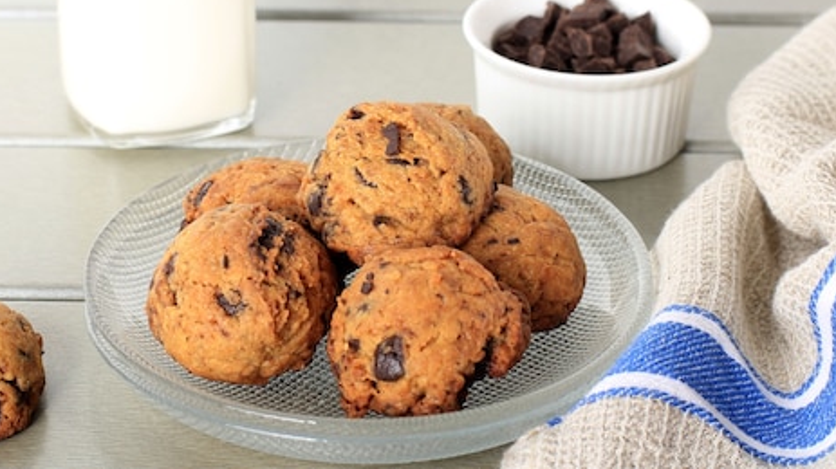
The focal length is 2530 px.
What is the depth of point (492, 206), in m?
0.814
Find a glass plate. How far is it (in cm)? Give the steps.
Position in the image: (318, 395)
Endpoints: (96, 341), (632, 336)
Apparent span = √((632 - 96)² + (341 - 336)²) = 536 px
Actual span ≈ 16.5 cm
Depth = focal length × actual span / apparent span = 2530 × 16.5 / 536 = 77.9 cm
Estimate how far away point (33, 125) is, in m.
1.017
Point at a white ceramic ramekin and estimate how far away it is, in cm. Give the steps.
Position in the image: (587, 100)
Endpoints: (473, 56), (688, 101)
Apparent span = √((688 - 473)² + (101 - 56)²) = 220 px
Actual span ≈ 8.3 cm
Depth = focal length × actual span / apparent span = 2530 × 8.3 / 220 = 95.5 cm
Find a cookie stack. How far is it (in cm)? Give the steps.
Position in the image: (367, 264)
Endpoints: (150, 289), (576, 242)
Apparent span = √((576 - 150)² + (289 - 242)²) = 429 px
Actual span ≈ 13.1 cm
Depth = focal length × actual span / apparent span = 2530 × 13.1 / 429 = 77.3 cm
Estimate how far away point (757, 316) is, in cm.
85.4
